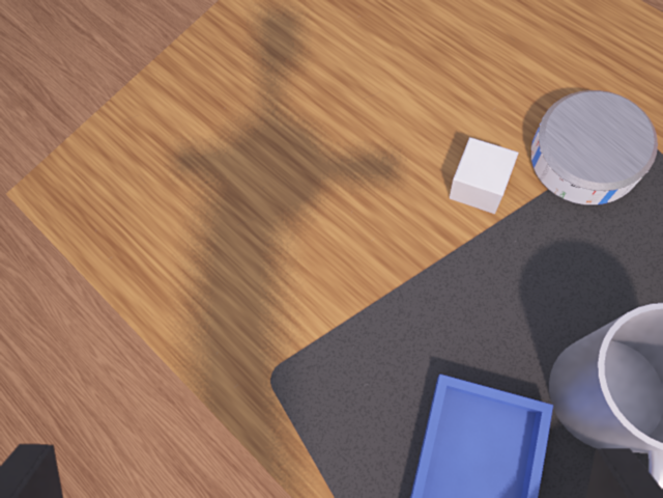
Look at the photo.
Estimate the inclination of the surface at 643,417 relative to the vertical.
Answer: 90 deg
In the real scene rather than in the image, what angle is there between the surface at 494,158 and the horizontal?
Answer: 0 deg
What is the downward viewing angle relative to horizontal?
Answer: 70 deg
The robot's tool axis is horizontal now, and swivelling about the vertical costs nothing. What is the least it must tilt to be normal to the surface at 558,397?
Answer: 0 deg
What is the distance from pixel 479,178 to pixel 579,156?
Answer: 0.08 m
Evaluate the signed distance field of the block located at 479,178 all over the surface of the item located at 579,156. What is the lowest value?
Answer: 0.02 m
